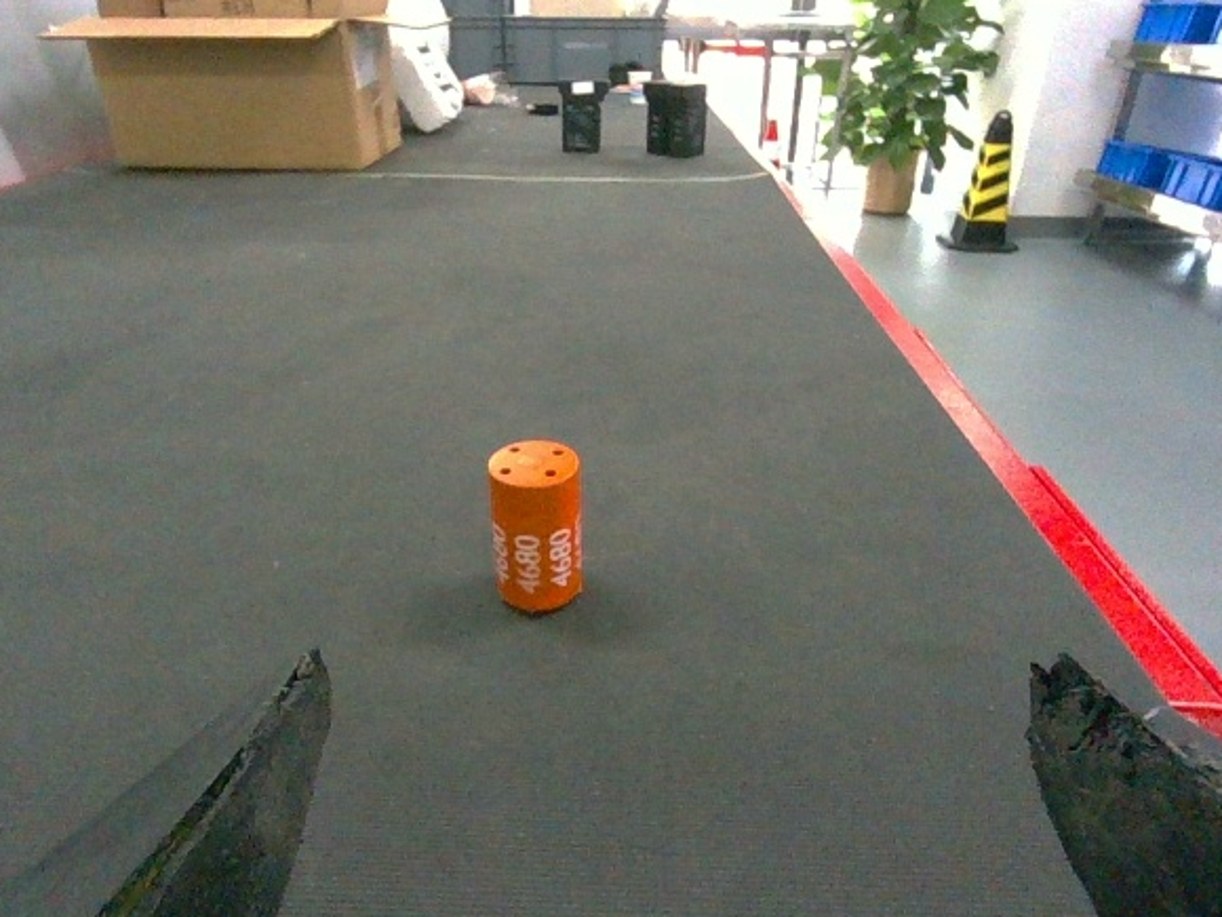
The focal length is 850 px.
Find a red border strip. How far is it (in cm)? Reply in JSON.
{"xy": [1081, 540], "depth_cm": 48.0}
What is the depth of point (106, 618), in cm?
43.0
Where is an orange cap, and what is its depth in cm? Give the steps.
Location: (536, 525)
Opposite edges: (533, 439), (537, 614)
Apparent span = √((537 - 533)² + (614 - 439)²) = 175 px
Actual span ≈ 8.8 cm
Distance = focal length · actual span / apparent span = 850 · 8.8 / 175 = 42.7 cm
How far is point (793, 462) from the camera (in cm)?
57.8
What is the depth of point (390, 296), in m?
0.891
